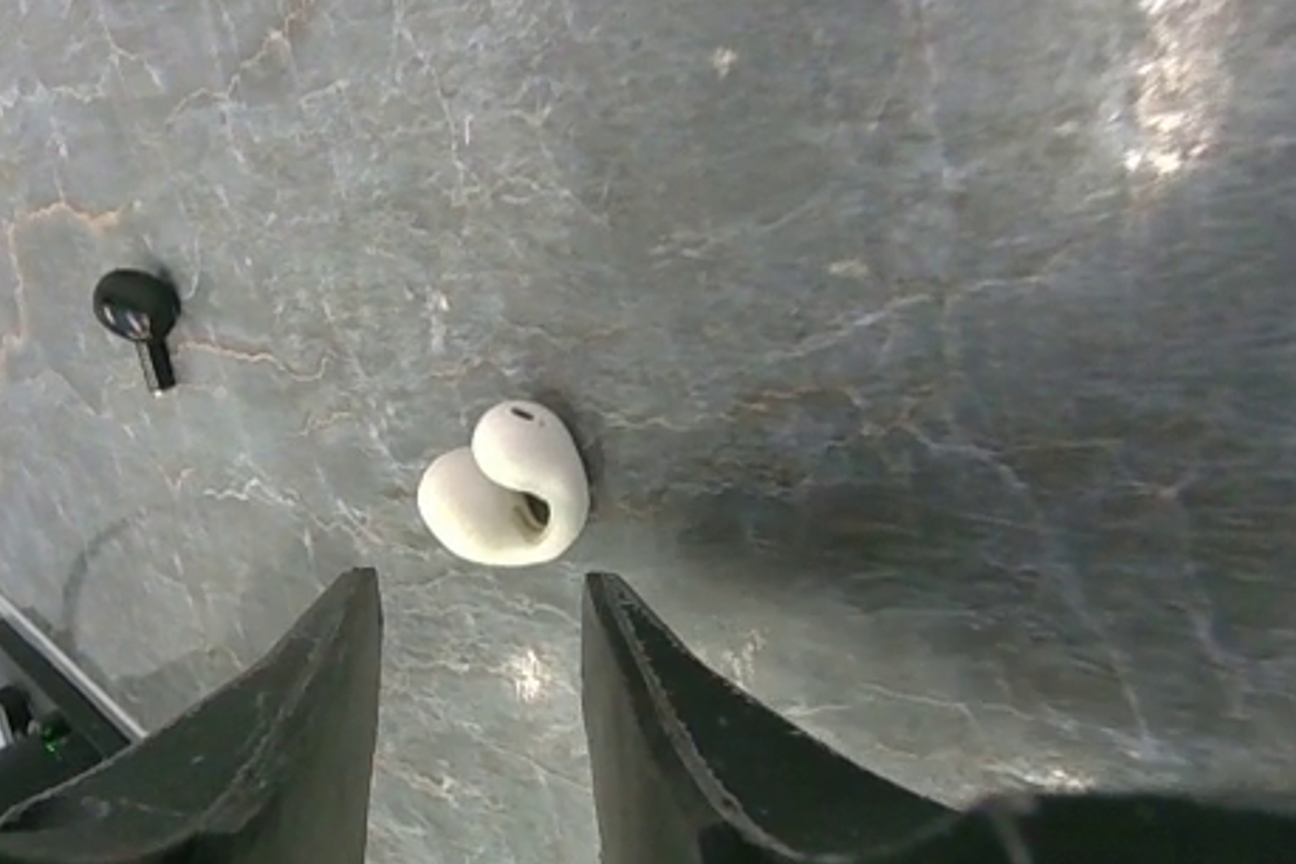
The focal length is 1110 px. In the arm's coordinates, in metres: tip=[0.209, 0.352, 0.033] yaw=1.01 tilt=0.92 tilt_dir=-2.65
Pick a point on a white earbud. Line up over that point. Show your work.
White earbud: pixel (506, 501)
Going straight down, the gripper lands at: (568, 551)
Gap right in the image ≈ -0.012 m
Gap up in the image ≈ 0.003 m
Image right, in the arm's axes = (cos(yaw), sin(yaw)) = (cos(1.01), sin(1.01)) = (0.532, 0.847)
Image up, in the arm's axes = (-sin(yaw), cos(yaw)) = (-0.847, 0.532)
Move = gap right × image right + gap up × image up = -0.012 × (0.532, 0.847) + 0.003 × (-0.847, 0.532) = (-0.009, -0.009) m
Target = tip + move = (0.209, 0.352) + (-0.009, -0.009) = (0.200, 0.343) m
Length of the move = √((-0.009)² + (-0.009)²) = 0.013 m
Lined up before moving (within 0.02 m)? 0.013 < 0.02, so yes
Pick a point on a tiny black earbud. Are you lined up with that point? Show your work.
Tiny black earbud: pixel (136, 303)
Going straight down, the gripper lands at: (568, 551)
Gap right in the image ≈ -0.126 m
Gap up in the image ≈ 0.006 m
Image right, in the arm's axes = (cos(yaw), sin(yaw)) = (cos(1.01), sin(1.01)) = (0.532, 0.847)
Image up, in the arm's axes = (-sin(yaw), cos(yaw)) = (-0.847, 0.532)
Move = gap right × image right + gap up × image up = -0.126 × (0.532, 0.847) + 0.006 × (-0.847, 0.532) = (-0.072, -0.104) m
Target = tip + move = (0.209, 0.352) + (-0.072, -0.104) = (0.137, 0.248) m
Length of the move = √((-0.072)² + (-0.104)²) = 0.126 m
Lined up (within 0.02 m)? 0.126 ≥ 0.02, so no
